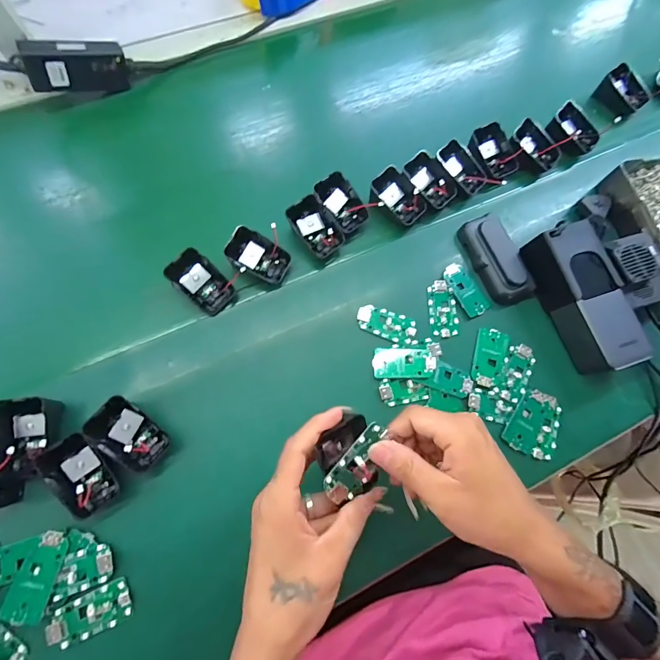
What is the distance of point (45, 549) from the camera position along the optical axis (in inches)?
13.35

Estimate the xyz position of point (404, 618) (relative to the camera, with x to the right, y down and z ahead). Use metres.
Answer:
(0.077, 0.296, 0.414)

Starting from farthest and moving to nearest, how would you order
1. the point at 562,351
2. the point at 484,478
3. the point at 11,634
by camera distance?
the point at 562,351 > the point at 11,634 > the point at 484,478

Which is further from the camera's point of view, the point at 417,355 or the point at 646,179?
the point at 646,179

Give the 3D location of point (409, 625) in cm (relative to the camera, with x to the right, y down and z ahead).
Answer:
(8.1, 29.7, 40.7)

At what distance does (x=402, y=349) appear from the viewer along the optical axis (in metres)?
0.406

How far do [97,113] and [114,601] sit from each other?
63.1cm

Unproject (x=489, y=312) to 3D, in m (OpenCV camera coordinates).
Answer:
(0.184, -0.022, 0.432)

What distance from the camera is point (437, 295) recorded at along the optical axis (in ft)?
1.404

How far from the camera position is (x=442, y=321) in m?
0.421

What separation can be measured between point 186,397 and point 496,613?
399mm

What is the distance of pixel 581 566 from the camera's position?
0.861ft

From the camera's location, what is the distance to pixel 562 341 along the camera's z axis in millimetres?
428

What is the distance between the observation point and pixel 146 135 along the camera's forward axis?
610 mm

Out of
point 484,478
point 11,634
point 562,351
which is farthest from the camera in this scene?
point 562,351

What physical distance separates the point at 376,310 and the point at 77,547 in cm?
35.0

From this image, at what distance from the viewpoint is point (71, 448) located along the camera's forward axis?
1.125 feet

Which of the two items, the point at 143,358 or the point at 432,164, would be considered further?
the point at 432,164

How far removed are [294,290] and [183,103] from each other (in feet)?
1.479

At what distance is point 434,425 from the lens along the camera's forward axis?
28.0 centimetres

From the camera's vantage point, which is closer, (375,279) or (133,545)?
(133,545)

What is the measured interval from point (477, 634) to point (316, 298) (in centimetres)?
37.6

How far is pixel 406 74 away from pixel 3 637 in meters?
0.773
